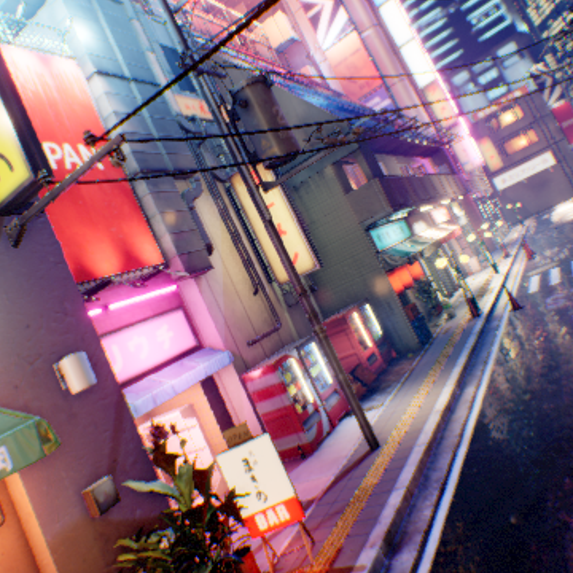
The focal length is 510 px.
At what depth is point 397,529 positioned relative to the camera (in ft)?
23.4

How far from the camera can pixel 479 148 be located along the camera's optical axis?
4786 centimetres

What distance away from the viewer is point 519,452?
7745 mm

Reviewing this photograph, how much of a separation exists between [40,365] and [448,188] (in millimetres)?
23364

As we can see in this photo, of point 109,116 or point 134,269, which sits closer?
point 134,269

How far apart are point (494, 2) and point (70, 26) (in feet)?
281

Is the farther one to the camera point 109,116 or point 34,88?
point 109,116

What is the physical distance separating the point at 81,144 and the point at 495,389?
31.8ft

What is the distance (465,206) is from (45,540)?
34.6m

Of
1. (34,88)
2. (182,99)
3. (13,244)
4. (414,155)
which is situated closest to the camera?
(13,244)

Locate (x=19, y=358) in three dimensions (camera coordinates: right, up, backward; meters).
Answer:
(-3.02, -0.79, -5.69)

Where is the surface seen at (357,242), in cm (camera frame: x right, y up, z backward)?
(228, 152, -1676)

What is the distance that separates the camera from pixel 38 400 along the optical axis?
5.70m

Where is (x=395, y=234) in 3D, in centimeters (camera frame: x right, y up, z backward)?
(396, 200, -1883)

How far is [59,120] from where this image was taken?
31.8 feet

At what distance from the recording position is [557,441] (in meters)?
7.57

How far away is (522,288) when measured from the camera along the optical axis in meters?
19.3

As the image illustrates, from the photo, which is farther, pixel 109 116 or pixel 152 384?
pixel 109 116

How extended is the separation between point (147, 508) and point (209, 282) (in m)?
6.32

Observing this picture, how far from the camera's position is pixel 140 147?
11.1 meters

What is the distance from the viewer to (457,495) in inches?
290

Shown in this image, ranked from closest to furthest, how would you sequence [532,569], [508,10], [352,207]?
[532,569], [352,207], [508,10]

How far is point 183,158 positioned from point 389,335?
8.84 meters
